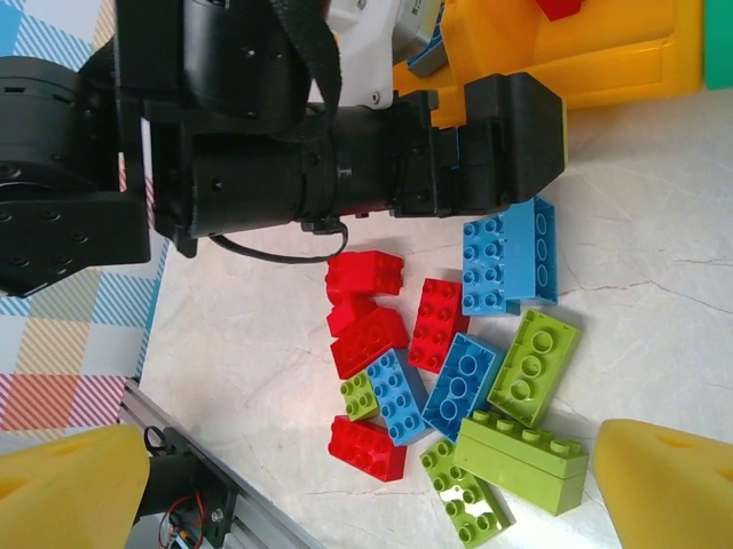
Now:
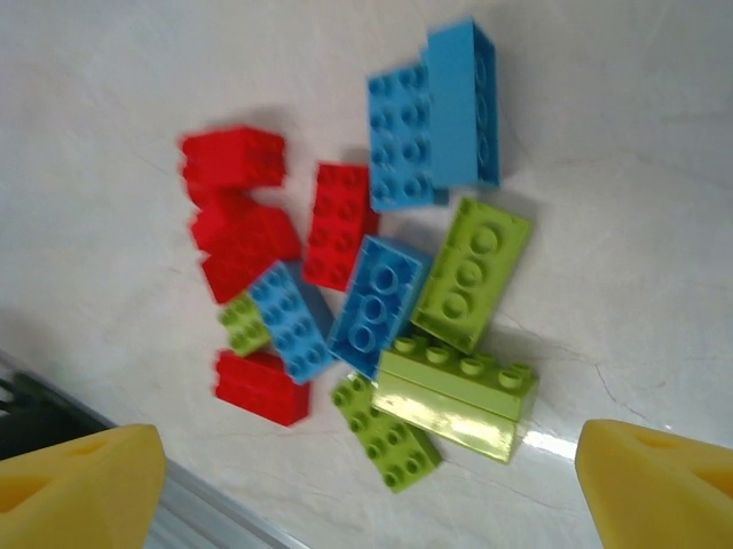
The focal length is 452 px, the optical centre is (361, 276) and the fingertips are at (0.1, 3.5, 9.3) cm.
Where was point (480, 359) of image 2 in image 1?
[539, 432]
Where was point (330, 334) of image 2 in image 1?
[425, 406]
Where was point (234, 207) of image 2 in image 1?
[361, 307]
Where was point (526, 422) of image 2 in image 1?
[579, 492]
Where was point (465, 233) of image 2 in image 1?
[529, 335]
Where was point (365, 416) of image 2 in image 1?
[447, 477]
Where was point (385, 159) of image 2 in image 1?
[472, 279]
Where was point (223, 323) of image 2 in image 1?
[343, 393]
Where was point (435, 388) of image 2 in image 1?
[501, 449]
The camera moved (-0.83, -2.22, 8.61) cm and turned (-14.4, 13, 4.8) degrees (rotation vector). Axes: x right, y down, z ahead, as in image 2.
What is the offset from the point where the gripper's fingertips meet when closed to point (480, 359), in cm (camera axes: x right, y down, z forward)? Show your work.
In image 1: (539, 432)
Lens distortion: small
Without the rotation = (539, 432) rotated by (14.4, -13, -4.8) degrees = (429, 297)
Disparity in y = 297 − 359 = -62 px
Pixels from centre = 297 − 276 = 21 px
Depth = (focal length × move down − pixels from centre × move ahead) / disparity = (452 × (-2.22) − 21 × 8.61) / (-62) = (-1003.44 − 180.81) / (-62) = -1184.25 / (-62) = 19.1 cm
Right of the camera = (x − centre x) × depth / focal length = (480 − 361) × 19.1 / 452 = 5.0 cm
Down from the camera = (y − centre y) × depth / focal length = (359 − 276) × 19.1 / 452 = 3.5 cm
Offset = (right, down, depth) − fingertips = (5.0, 3.5, 19.1) − (0.1, 3.5, 9.3) = (4.9, 0.0, 9.8) cm
Between the fingers? no
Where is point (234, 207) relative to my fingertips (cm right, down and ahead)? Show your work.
In image 1: (361, 307)
Lens distortion: small, but the point shifts too little to triangulate reliably
Depth by eye ≈ 26.3 cm
Right of the camera = (x − centre x) × depth / focal length = (234 − 361) × 26.3 / 452 = -7.4 cm
Down from the camera = (y − centre y) × depth / focal length = (207 − 276) × 26.3 / 452 = -4.0 cm
Offset = (right, down, depth) − fingertips = (-7.4, -4.0, 26.3) − (0.1, 3.5, 9.3) = (-7.5, -7.5, 17.0) cm
Between the fingers? no
